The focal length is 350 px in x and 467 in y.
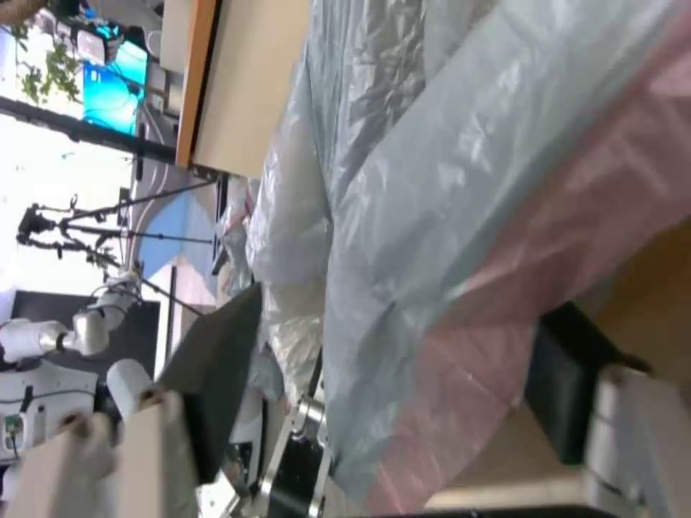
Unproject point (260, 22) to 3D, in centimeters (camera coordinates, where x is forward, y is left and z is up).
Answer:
(31.3, 7.6, 15.9)

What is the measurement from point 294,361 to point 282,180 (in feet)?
0.36

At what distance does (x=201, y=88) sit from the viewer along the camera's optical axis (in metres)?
0.35

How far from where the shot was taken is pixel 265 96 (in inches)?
14.76

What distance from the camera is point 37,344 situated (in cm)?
109.2

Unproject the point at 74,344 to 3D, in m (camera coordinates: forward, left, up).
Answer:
(1.102, 0.862, -0.207)

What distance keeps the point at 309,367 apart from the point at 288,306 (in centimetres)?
4.1

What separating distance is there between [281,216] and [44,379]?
1.44 metres

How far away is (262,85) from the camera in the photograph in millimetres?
363

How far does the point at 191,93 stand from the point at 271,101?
3.17 inches

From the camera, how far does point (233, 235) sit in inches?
50.77

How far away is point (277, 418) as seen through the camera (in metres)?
1.30

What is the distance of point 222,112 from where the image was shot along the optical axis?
0.38m

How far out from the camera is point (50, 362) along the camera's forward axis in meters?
1.20

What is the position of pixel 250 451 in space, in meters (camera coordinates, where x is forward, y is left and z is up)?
(1.323, 0.359, -0.551)

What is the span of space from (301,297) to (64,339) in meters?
1.26

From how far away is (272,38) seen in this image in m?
0.33
